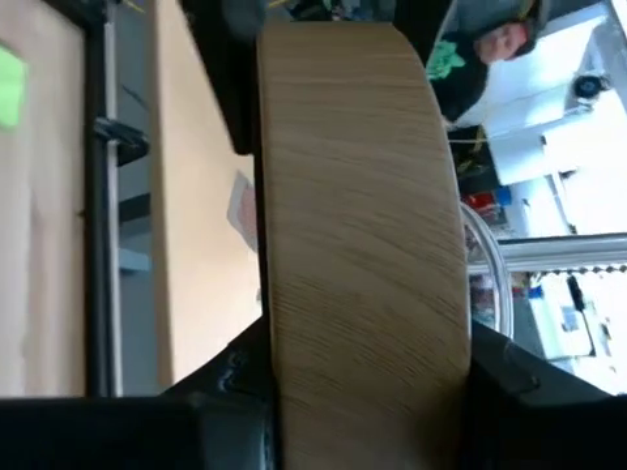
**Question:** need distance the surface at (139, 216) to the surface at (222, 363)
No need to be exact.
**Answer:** ~22 inches

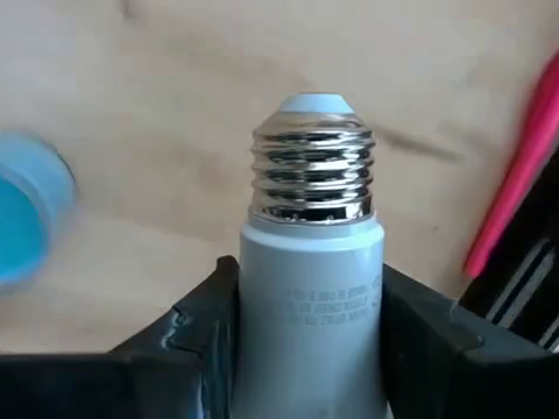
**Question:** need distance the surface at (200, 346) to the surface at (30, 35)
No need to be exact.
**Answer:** ~5 inches

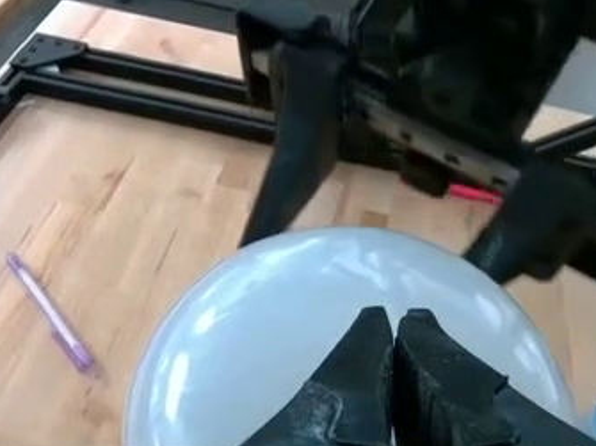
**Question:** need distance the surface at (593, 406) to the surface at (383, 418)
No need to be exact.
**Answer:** ~18 inches

